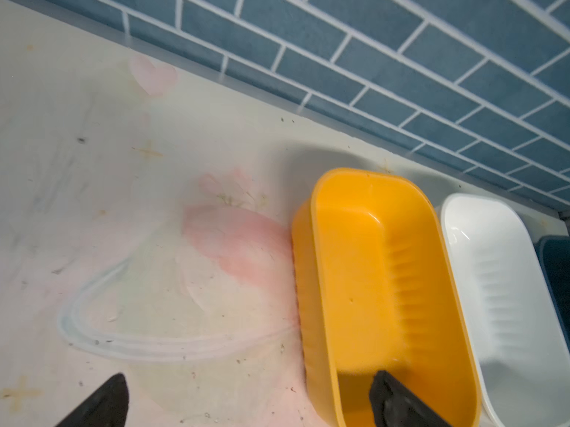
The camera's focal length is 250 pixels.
**The gripper needs to line up with the yellow container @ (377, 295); what side-to-side move does that take?
1. 15.9 centimeters to the right 2. 15.9 centimeters to the left**
1.

**The gripper needs to line up with the blue brick @ (367, 62); what side-to-side move does that take?
1. 15.0 centimeters to the left 2. 15.0 centimeters to the right**
2.

**In the approach direction, what's the distance between the fingertips and the yellow container?
1. 17.7 centimeters 2. 36.9 centimeters 3. 76.8 centimeters**
1.

**How far is the blue brick @ (367, 62) in front of your fingers, counting only the direction they point?
1. 19.2 centimeters 2. 12.3 centimeters 3. 30.0 centimeters 4. 46.8 centimeters**
3.

**Give the vertical distance between the gripper's pointing direction and the blue brick @ (367, 62) in the hand-mounted camera view.
1. 13.1 centimeters up 2. 13.1 centimeters down**
1.

